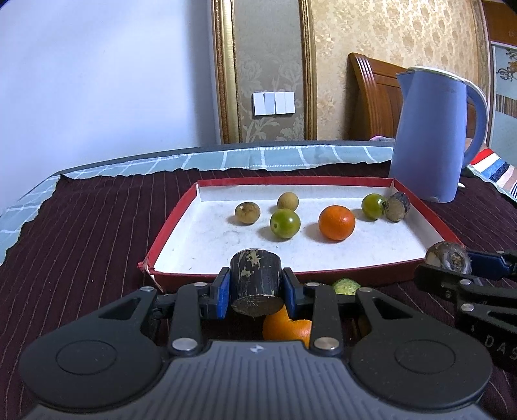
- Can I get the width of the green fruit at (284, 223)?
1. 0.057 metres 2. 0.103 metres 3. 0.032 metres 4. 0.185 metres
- 3. 0.032 metres
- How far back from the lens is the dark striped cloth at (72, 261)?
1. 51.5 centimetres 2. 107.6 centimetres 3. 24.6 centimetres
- 3. 24.6 centimetres
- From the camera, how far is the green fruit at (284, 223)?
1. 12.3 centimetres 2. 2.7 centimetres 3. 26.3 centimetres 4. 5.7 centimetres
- 3. 26.3 centimetres
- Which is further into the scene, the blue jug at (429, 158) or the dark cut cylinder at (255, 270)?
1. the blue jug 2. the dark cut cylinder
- 1. the blue jug
